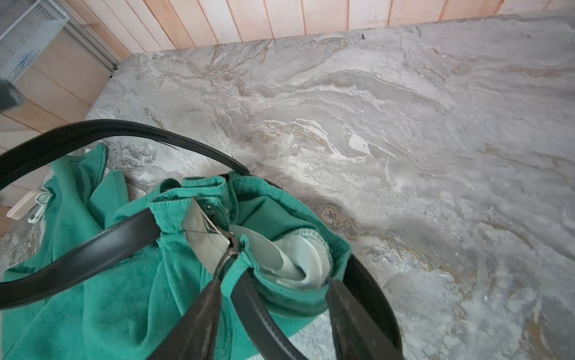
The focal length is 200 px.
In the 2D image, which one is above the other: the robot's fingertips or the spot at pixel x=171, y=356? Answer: The robot's fingertips appear above the spot at pixel x=171, y=356 in the 2D image.
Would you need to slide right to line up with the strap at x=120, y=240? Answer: No.
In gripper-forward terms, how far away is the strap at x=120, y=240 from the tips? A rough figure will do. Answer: Along where the gripper points, the separation between its tips and the strap at x=120, y=240 is 0.08m.
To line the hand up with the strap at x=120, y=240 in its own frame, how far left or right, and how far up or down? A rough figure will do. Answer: To center the strap at x=120, y=240 on the tool axis, the gripper moves 0.15m to the left and 0.05m down.
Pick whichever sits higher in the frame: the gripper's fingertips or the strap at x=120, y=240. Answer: The strap at x=120, y=240 is higher in the frame.
